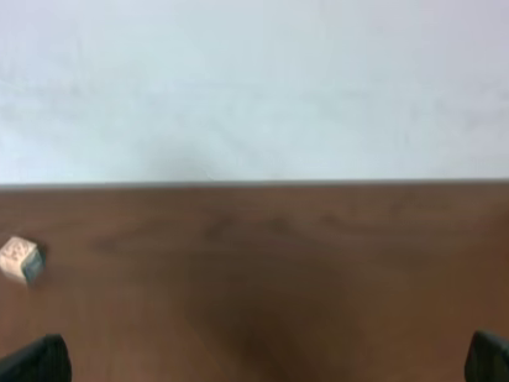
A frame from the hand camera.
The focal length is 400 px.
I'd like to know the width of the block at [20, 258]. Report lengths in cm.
Around 4.7 cm across.
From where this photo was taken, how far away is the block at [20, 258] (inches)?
The depth is 16.8 in.
